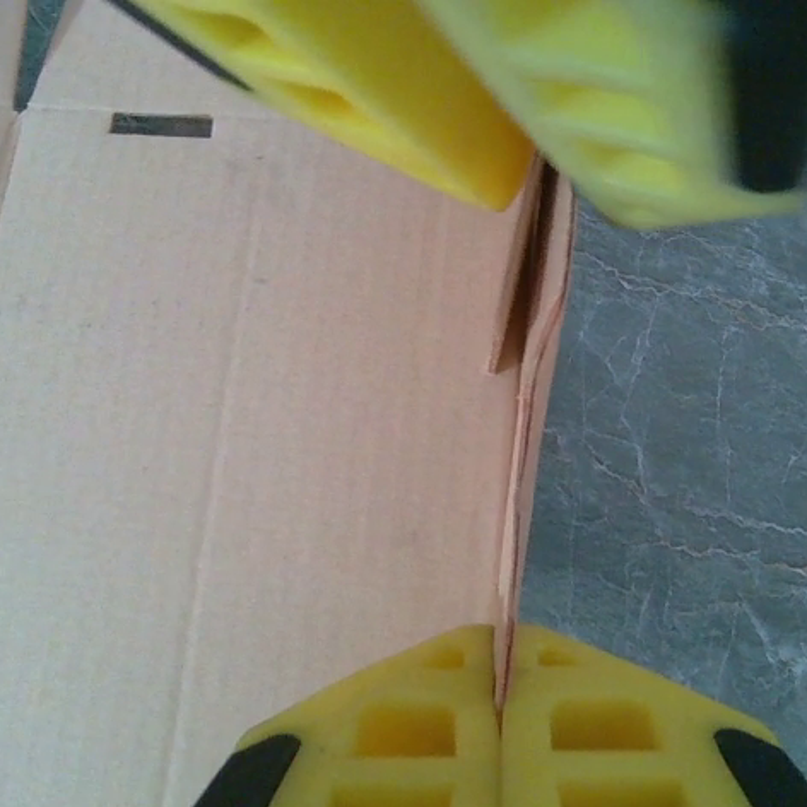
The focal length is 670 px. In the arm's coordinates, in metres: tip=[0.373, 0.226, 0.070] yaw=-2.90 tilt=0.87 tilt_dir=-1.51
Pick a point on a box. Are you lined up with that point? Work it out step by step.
Box: pixel (250, 363)
Spot straight below the gripper: (451, 667)
Offset right in the image: about -0.045 m
Offset up in the image: about 0.055 m
Image right, in the arm's axes = (cos(yaw), sin(yaw)) = (cos(-2.90), sin(-2.90)) = (-0.971, -0.239)
Image up, in the arm's axes = (-sin(yaw), cos(yaw)) = (0.239, -0.971)
Move = offset right * image right + offset up * image up = -0.045 * (-0.971, -0.239) + 0.055 * (0.239, -0.971) = (0.057, -0.043) m
New position = tip + move = (0.373, 0.226) + (0.057, -0.043) = (0.430, 0.183) m
Distance to move = sqrt(0.057^2 + (-0.043)^2) = 0.071 m
Lined up (within 0.02 m)? 0.071 >= 0.02, so no
